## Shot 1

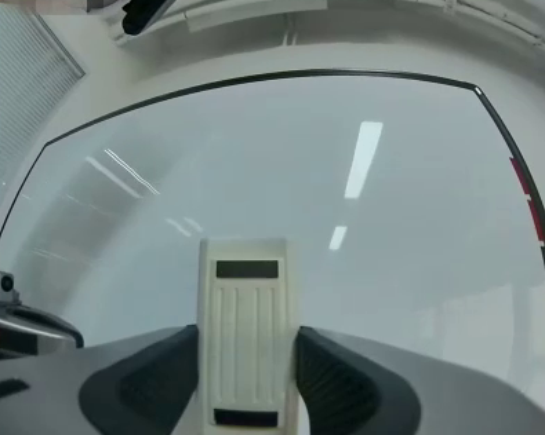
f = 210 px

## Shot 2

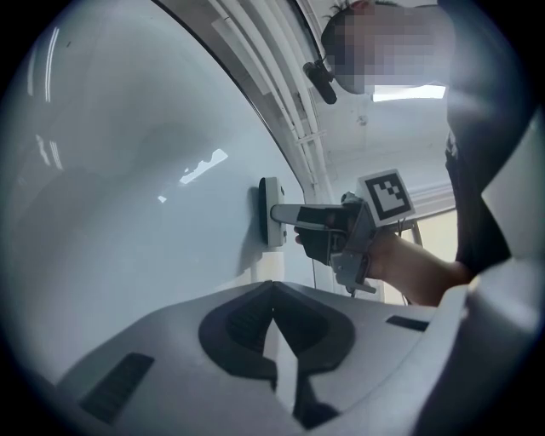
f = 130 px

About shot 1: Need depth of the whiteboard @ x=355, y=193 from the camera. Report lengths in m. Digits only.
0.212
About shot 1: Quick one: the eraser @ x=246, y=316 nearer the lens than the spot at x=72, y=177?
Yes.
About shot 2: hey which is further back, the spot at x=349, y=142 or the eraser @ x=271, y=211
spot at x=349, y=142
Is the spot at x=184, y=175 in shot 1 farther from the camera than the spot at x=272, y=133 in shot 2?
No.
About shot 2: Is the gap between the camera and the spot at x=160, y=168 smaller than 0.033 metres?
No.
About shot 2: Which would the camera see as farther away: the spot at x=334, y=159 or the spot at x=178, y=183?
spot at x=334, y=159
